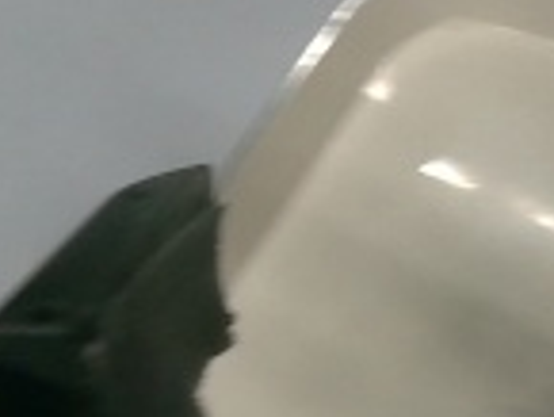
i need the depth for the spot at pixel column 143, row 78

Looks like 269 millimeters.

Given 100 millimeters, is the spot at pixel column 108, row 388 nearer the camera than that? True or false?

true

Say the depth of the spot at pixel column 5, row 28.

The depth is 316 millimeters.

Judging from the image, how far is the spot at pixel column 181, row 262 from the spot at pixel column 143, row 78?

My estimate is 193 millimeters.

